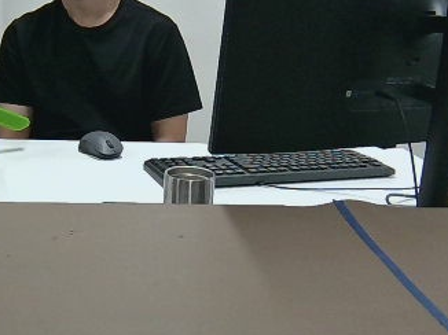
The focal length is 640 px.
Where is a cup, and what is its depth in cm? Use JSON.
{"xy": [190, 184], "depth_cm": 70.3}
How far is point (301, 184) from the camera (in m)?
1.083
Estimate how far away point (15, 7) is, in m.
2.393
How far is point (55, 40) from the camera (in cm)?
143.2
